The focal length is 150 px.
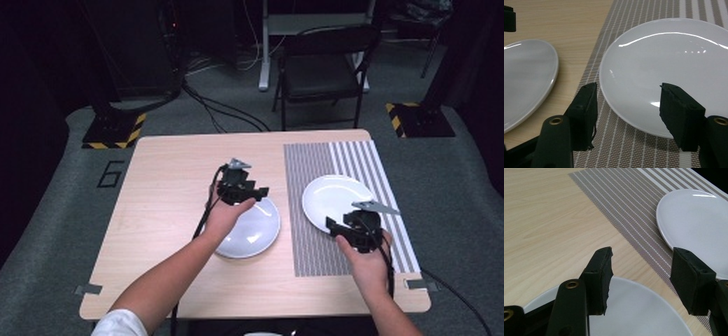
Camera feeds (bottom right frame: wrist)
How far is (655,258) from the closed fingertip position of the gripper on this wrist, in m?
0.123

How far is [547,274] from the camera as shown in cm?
20.0

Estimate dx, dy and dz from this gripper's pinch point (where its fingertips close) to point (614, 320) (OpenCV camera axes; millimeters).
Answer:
(-21, 71, 62)

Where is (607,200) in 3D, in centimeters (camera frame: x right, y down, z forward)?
(-1.5, -9.7, 28.5)

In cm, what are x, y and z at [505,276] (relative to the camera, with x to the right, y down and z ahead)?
(-13.2, 3.0, 19.3)

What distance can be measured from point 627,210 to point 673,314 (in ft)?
0.617

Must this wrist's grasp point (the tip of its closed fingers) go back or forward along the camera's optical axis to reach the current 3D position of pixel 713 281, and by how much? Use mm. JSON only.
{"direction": "back", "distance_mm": 50}

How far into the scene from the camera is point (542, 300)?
0.162m

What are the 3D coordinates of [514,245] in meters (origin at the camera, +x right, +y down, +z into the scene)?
(-0.135, -0.008, 0.216)

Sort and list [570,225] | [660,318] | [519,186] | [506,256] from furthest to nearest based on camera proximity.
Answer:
1. [519,186]
2. [570,225]
3. [506,256]
4. [660,318]

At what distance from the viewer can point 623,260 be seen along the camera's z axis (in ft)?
0.727

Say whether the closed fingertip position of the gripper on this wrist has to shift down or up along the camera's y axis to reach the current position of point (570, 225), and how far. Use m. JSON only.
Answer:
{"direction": "up", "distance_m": 0.050}

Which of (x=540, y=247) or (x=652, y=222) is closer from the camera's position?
(x=540, y=247)

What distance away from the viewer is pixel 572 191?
0.286m

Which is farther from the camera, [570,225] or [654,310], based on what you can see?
[570,225]

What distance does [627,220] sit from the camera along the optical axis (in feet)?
0.860

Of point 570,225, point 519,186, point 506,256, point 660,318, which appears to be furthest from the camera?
point 519,186

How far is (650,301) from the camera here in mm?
176

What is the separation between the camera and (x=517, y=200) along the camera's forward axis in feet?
0.851

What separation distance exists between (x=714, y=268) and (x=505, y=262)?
0.298 metres

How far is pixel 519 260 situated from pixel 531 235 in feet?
0.135

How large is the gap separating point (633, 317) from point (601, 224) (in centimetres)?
15.1

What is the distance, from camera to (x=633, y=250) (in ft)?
0.764

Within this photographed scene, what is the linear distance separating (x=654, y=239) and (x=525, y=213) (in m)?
0.207

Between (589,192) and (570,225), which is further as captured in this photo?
(589,192)

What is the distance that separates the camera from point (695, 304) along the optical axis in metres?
0.068

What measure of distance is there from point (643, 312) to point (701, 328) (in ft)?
0.264
